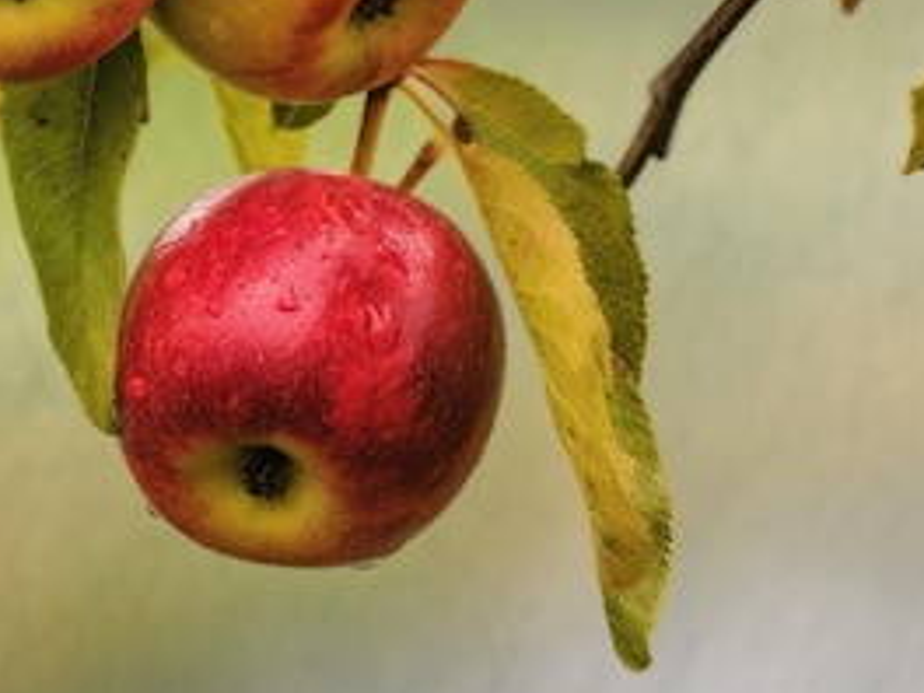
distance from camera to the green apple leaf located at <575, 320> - 70.4 cm
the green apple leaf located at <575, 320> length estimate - 10.2 cm
